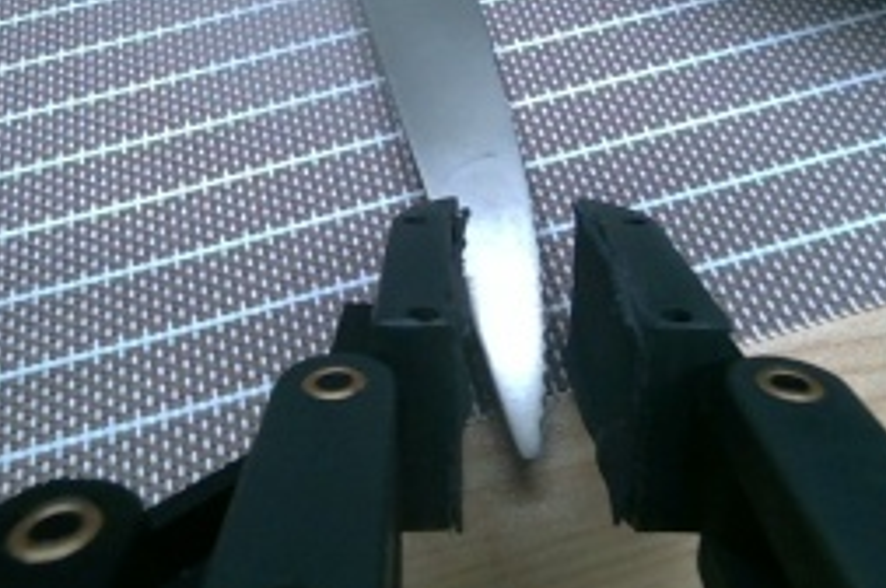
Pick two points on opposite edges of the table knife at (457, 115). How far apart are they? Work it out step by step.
Actual size ≈ 1.6 cm
Edges: (405, 133), (505, 100)
Apparent size = sqrt((505 - 405)^2 + (133 - 100)^2) = 105 px
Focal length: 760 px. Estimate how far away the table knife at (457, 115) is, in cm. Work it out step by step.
Depth = focal length * actual size / apparent size = 760 * 1.6 / 105 = 11.6 cm
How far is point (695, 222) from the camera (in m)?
0.120
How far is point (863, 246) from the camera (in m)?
0.116
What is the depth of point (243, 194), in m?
0.129
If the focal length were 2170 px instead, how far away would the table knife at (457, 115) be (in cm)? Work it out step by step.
Depth = focal length * actual size / apparent size = 2170 * 1.6 / 105 = 33.1 cm
